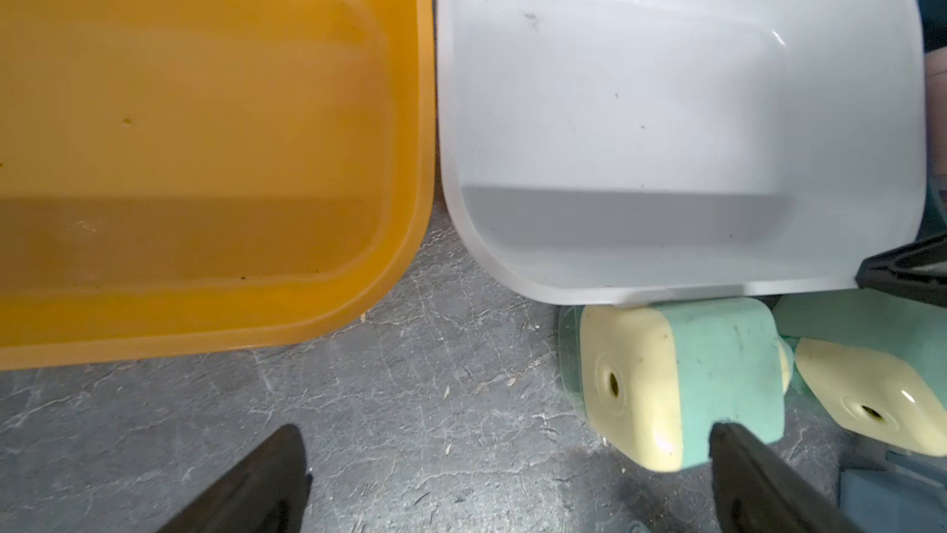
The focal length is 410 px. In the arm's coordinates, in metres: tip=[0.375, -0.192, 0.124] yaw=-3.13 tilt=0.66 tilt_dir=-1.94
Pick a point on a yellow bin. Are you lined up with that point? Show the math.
Yellow bin: pixel (174, 30)
Going straight down, the gripper lands at: (441, 362)
Offset right in the image: about -0.119 m
Offset up in the image: about 0.139 m
Image right, in the arm's axes = (cos(yaw), sin(yaw)) = (cos(-3.13), sin(-3.13)) = (-1.000, -0.012)
Image up, in the arm's axes = (-sin(yaw), cos(yaw)) = (0.012, -1.000)
Move = offset right * image right + offset up * image up = -0.119 * (-1.000, -0.012) + 0.139 * (0.012, -1.000) = (0.121, -0.138) m
New position = tip + move = (0.375, -0.192) + (0.121, -0.138) = (0.496, -0.330) m
Length of the move = sqrt(0.121^2 + (-0.138)^2) = 0.184 m
Lined up (within 0.02 m)? 0.184 >= 0.02, so no
